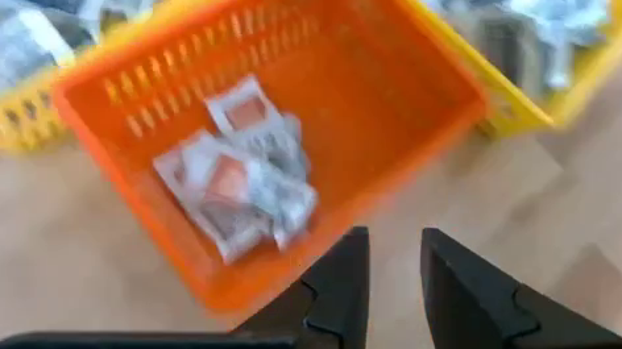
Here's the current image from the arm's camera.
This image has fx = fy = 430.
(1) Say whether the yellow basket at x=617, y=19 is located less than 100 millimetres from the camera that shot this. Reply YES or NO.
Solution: NO
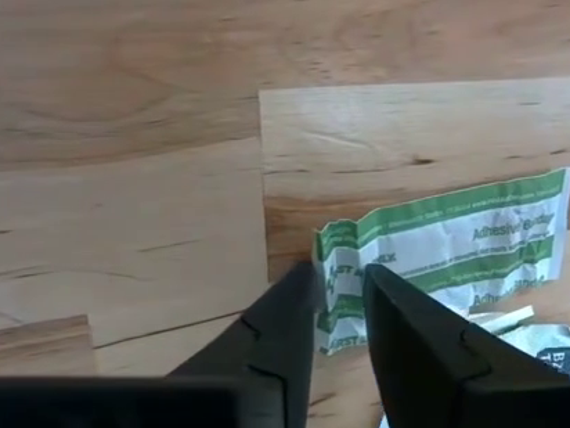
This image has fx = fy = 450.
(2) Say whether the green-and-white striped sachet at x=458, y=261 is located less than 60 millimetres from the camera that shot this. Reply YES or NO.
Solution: NO
